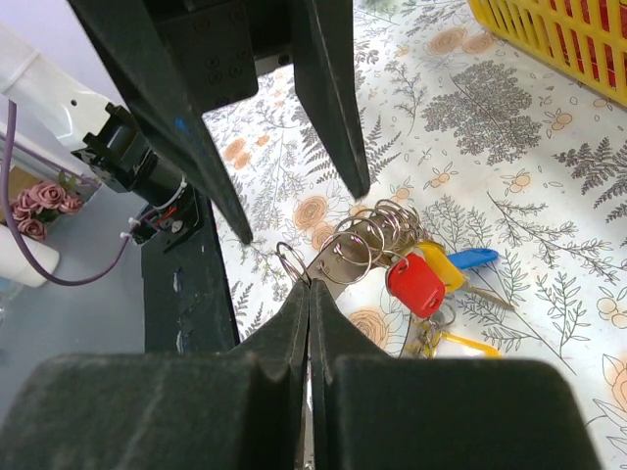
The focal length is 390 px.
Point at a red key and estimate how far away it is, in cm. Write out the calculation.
Pixel: (414, 284)
Endpoints: (402, 301), (432, 270)
Size in pixels = √((432 − 402)² + (301 − 270)²) = 43 px
True size ≈ 2.0 cm
Distance = focal length × true size ÷ size in pixels = 390 × 2.0 ÷ 43 = 18.1 cm
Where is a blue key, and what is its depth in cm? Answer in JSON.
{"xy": [475, 257], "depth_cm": 25.1}
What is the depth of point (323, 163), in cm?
42.1
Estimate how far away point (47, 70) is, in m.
0.400
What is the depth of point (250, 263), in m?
0.402
